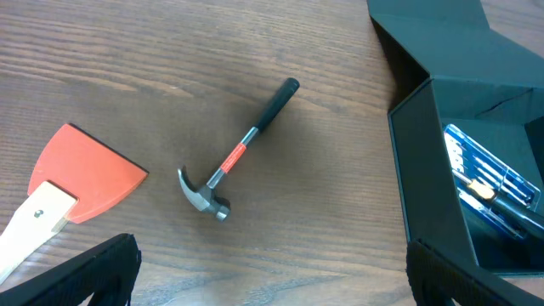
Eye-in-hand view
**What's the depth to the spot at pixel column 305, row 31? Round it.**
around 37 cm

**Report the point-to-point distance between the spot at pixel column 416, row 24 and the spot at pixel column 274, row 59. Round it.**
around 22 cm

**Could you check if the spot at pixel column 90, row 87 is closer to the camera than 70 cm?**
yes

